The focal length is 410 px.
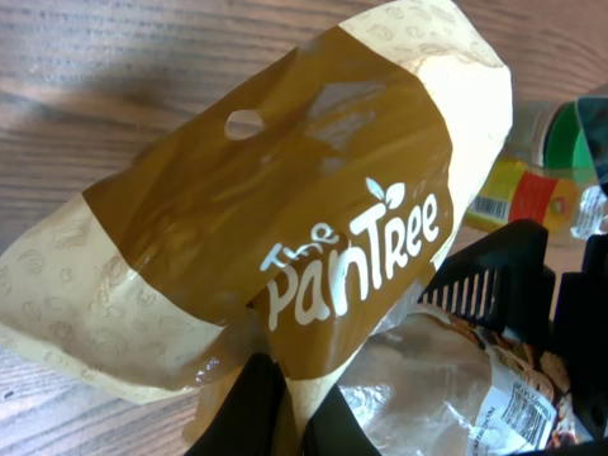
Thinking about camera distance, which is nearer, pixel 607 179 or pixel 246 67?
pixel 607 179

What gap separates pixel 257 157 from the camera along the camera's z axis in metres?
0.08

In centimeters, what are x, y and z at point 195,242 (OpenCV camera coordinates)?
(-2.1, 0.3, 8.0)

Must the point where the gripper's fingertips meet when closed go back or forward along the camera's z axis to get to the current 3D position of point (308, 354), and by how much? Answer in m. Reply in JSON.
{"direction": "back", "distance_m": 0.023}

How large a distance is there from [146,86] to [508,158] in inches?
10.97

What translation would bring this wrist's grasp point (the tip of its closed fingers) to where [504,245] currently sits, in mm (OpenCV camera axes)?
(93, -26, 89)

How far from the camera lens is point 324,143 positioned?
3.09 inches

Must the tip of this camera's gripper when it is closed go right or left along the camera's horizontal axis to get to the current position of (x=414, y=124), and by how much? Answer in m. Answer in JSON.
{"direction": "right", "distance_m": 0.027}

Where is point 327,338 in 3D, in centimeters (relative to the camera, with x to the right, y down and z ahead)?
(0.4, 1.9, 7.2)

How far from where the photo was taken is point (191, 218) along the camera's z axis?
3.18 inches

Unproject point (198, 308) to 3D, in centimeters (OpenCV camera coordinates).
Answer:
(-2.2, 1.7, 8.5)

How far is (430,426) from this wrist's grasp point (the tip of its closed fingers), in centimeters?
4.5

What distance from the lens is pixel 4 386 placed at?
20.6 cm

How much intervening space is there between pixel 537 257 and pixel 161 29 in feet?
0.69

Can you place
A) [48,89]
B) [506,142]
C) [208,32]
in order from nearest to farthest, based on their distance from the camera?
[48,89]
[208,32]
[506,142]

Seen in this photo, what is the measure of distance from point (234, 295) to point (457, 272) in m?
0.13

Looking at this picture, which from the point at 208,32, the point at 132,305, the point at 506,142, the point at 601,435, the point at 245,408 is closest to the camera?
the point at 245,408

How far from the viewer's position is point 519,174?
320 mm

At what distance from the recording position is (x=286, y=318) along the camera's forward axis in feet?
0.24

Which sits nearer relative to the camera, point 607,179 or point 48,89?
point 607,179

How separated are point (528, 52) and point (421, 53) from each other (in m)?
0.41

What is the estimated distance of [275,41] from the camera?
24.5 centimetres

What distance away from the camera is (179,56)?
0.701 feet

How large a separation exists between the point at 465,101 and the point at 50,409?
25.7 centimetres

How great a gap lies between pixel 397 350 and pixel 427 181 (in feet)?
0.17

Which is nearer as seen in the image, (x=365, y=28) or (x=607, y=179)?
(x=365, y=28)

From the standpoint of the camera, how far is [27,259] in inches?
3.50
